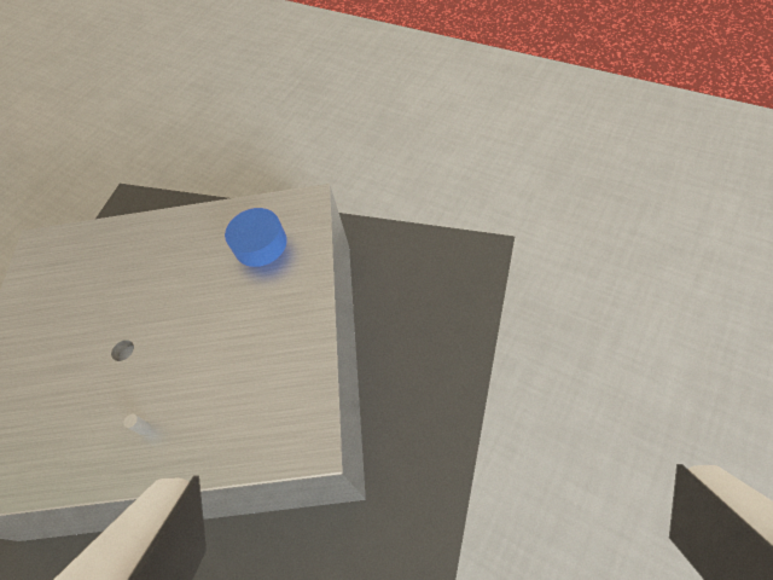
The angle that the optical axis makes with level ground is 58 deg.
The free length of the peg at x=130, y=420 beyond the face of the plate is 1 cm.
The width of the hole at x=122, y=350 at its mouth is 1 cm.
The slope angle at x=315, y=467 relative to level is 0 deg.
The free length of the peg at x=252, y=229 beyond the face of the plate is 1 cm.
